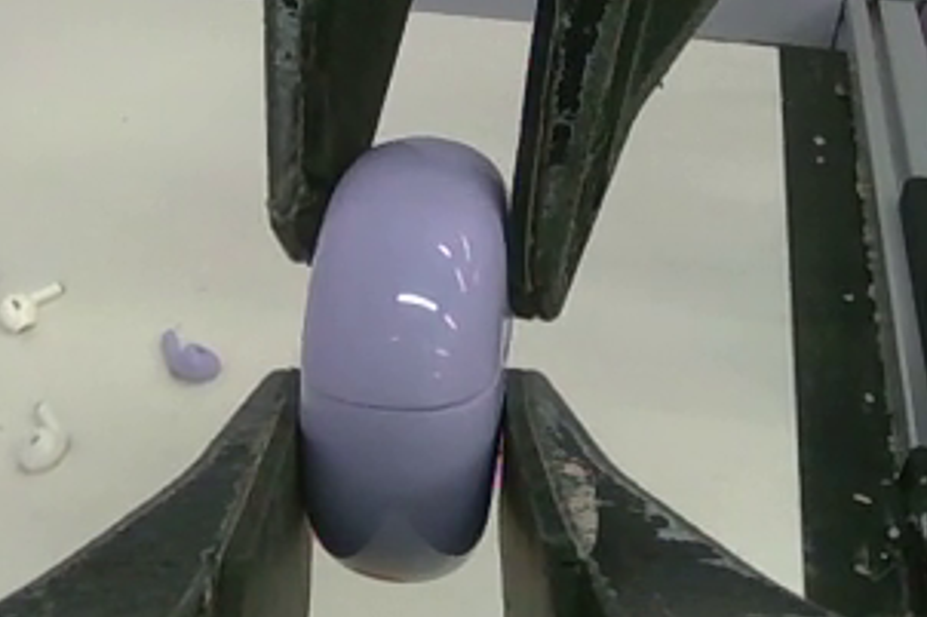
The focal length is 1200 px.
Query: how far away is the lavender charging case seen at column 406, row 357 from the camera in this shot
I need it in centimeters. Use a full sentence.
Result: The distance between the lens and the lavender charging case seen at column 406, row 357 is 11.5 centimeters.
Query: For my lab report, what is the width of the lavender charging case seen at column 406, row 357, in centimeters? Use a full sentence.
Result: To grasp the lavender charging case seen at column 406, row 357, the gripper must open about 2.1 centimeters.
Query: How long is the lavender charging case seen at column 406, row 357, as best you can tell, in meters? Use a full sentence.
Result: The longest side of the lavender charging case seen at column 406, row 357 is approximately 0.047 meters.
